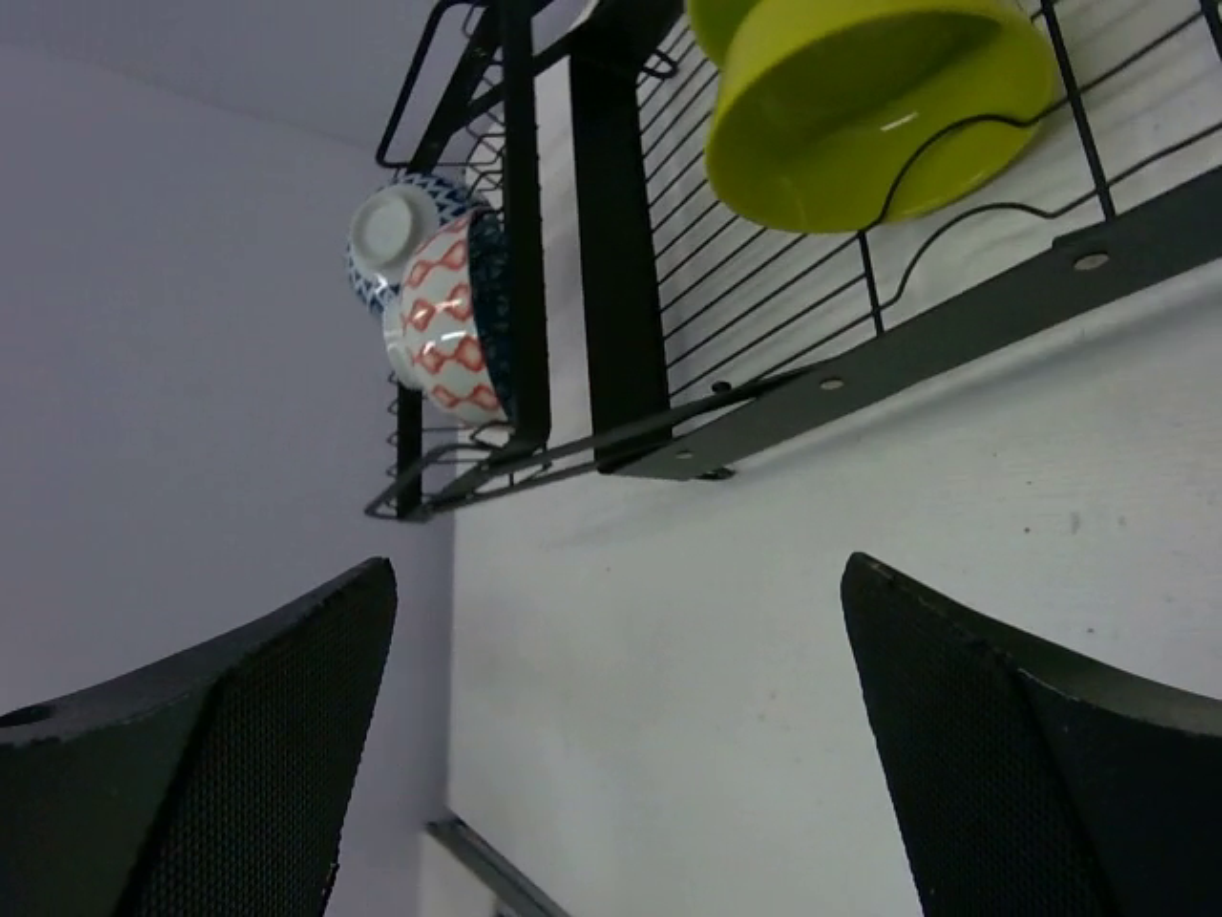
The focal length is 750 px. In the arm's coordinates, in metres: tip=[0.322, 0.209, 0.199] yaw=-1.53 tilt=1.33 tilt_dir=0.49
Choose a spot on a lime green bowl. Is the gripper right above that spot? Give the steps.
Lime green bowl: pixel (869, 96)
Where the gripper would land: (1108, 580)
Gap right in the image ≈ -0.030 m
Gap up in the image ≈ 0.169 m
Image right, in the arm's axes = (cos(yaw), sin(yaw)) = (cos(-1.53), sin(-1.53)) = (0.041, -0.999)
Image up, in the arm's axes = (-sin(yaw), cos(yaw)) = (0.999, 0.041)
Move = gap right × image right + gap up × image up = -0.030 × (0.041, -0.999) + 0.169 × (0.999, 0.041) = (0.168, 0.037) m
Goal = tip + move = (0.322, 0.209) + (0.168, 0.037) = (0.490, 0.246) m
Distance to move = √(0.168² + 0.037²) = 0.172 m
Lined up (within 0.02 m)? 0.172 ≥ 0.02, so no
